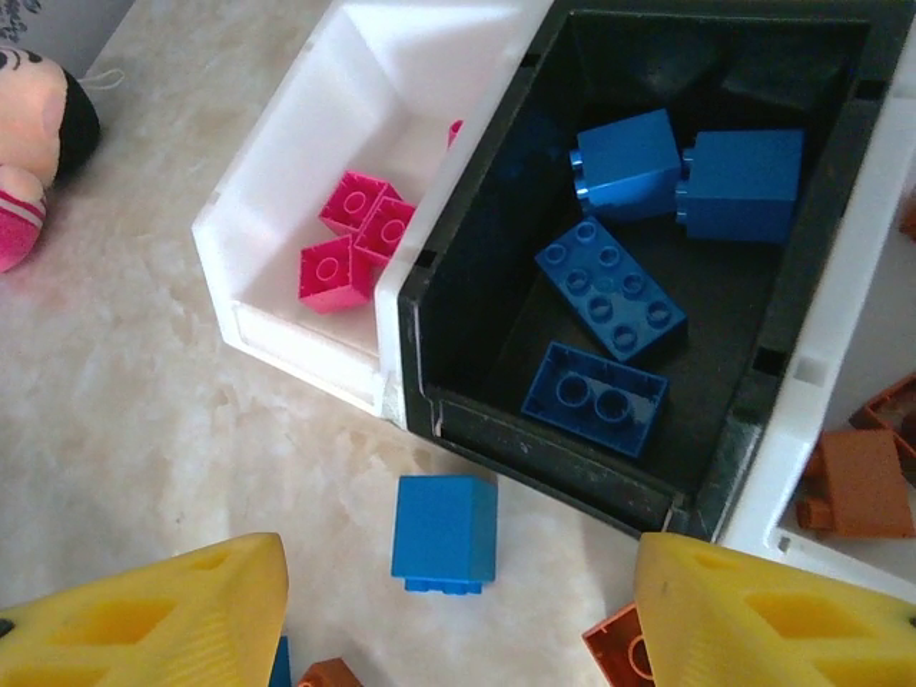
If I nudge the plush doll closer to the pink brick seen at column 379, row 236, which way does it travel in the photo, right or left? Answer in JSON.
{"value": "right"}
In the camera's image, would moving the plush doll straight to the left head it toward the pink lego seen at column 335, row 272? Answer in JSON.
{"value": "no"}
